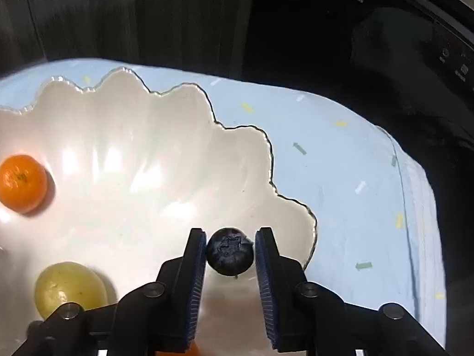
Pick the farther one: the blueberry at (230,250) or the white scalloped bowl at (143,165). The white scalloped bowl
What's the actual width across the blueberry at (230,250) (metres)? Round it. 0.02 m
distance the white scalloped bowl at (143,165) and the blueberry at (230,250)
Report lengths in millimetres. 126 mm
